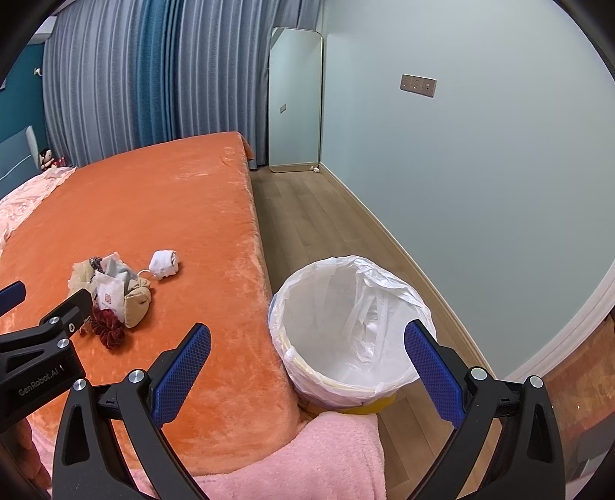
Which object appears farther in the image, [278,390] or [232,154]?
[232,154]

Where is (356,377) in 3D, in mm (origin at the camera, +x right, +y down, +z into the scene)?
(100, 247, 449)

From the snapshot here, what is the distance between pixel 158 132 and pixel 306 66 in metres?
1.448

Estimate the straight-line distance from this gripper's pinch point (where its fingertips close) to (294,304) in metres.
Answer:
0.277

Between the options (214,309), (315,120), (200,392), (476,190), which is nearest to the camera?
(200,392)

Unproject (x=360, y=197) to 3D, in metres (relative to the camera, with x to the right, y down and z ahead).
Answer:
(0.362, -0.430, 1.617)

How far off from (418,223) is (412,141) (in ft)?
1.385

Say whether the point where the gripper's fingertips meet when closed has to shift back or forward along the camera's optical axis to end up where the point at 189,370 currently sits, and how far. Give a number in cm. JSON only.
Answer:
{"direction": "back", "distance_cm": 4.6}

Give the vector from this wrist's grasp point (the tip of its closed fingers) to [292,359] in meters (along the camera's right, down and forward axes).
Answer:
(-0.022, 0.090, 0.154)

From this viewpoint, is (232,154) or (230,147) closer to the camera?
(232,154)

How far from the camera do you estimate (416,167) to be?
3.397ft

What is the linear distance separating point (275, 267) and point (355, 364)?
0.746 meters

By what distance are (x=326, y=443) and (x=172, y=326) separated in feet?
0.956

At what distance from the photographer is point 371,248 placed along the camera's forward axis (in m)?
1.344

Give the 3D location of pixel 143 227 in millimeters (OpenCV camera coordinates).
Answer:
(-460, -86, 545)

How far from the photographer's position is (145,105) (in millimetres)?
1357

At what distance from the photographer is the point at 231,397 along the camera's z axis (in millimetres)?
265

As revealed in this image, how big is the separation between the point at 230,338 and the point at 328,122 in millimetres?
2048

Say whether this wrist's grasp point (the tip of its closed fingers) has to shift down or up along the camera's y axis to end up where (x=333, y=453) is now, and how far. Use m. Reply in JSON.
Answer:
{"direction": "down", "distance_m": 0.188}

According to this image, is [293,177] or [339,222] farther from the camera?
[293,177]

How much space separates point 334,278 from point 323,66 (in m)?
2.191

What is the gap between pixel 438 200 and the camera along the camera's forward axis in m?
0.941

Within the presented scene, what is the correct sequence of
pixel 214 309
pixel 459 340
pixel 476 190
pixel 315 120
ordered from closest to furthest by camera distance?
pixel 214 309
pixel 476 190
pixel 459 340
pixel 315 120

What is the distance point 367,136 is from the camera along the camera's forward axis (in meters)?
1.374

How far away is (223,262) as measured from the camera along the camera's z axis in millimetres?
462

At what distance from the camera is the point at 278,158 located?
6.975 feet

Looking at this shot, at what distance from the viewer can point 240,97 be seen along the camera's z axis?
1644 millimetres
